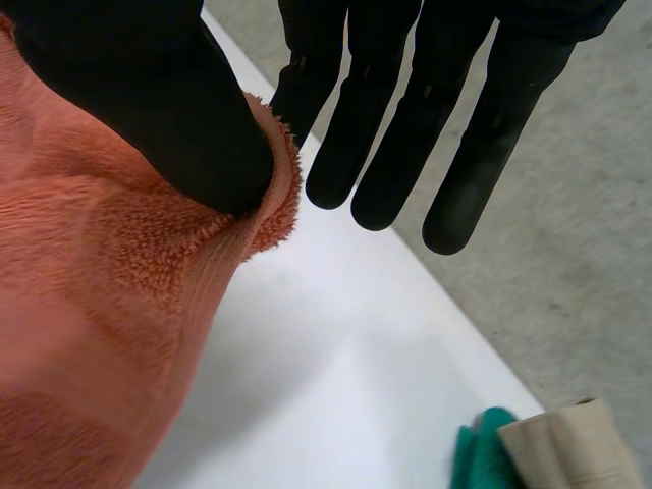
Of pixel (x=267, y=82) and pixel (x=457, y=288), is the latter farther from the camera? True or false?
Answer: False
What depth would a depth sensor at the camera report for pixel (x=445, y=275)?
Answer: 62.2 centimetres
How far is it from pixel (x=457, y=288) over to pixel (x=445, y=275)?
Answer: 2.7 centimetres
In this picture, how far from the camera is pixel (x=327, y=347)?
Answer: 31.5 centimetres
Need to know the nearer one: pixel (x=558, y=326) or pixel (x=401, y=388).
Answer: Pixel (x=401, y=388)
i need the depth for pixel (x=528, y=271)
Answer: 56.7 centimetres
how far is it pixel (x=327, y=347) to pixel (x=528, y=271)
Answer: 38.5 centimetres
